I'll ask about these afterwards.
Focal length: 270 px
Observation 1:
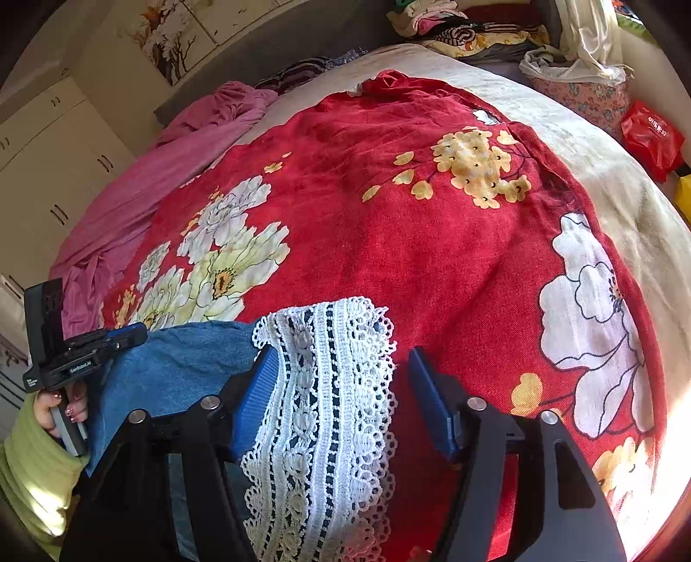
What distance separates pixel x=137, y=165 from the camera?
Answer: 62.6 cm or so.
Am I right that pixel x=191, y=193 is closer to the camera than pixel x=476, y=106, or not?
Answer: No
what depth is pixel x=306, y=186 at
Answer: I'd estimate 27.8 cm.
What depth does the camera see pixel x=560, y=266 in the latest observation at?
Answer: I'd say 9.9 cm.
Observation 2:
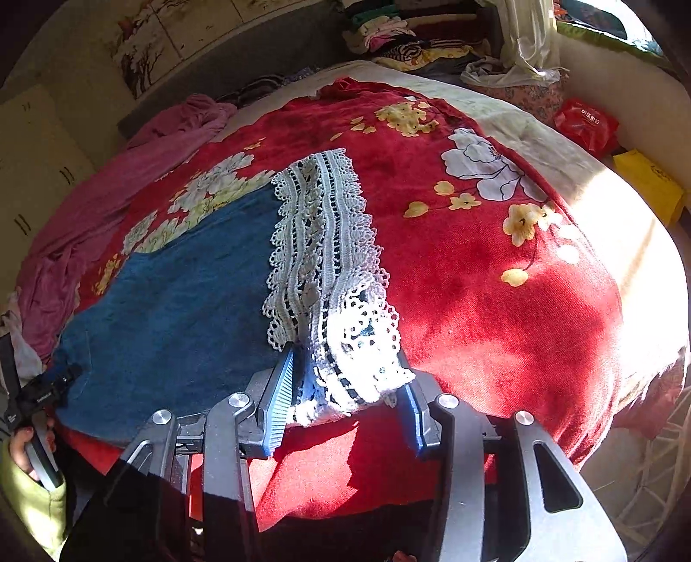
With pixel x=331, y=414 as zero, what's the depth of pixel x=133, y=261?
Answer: About 15.8 cm further away.
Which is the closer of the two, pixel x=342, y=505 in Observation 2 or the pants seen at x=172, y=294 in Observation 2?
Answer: Pixel x=342, y=505 in Observation 2 is closer to the camera.
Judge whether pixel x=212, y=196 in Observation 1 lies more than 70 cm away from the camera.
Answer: No
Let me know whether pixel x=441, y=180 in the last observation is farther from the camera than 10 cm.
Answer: Yes
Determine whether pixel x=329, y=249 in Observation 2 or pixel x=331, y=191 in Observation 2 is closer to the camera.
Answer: Pixel x=329, y=249 in Observation 2 is nearer the lens.
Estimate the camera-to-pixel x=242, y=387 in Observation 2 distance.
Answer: Roughly 12.1 cm.
